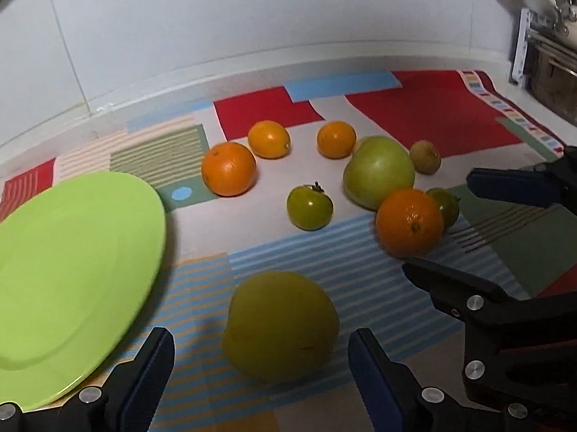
### If someone meant to list the large green fruit located at (380, 167) and the big yellow-green fruit located at (280, 334) from right to left but mistakenly went left to right, which would they name first, the large green fruit located at (380, 167) or the big yellow-green fruit located at (280, 334)?
the big yellow-green fruit

### Treated as a south-up map, would the big yellow-green fruit located at (280, 334) lie to the south of the large green fruit located at (380, 167)?
no

### If someone meant to list the big yellow-green fruit located at (280, 334) and the large green fruit located at (380, 167) from left to right but mistakenly went right to left, which would they name first, the large green fruit located at (380, 167) or the big yellow-green fruit located at (280, 334)?
the large green fruit

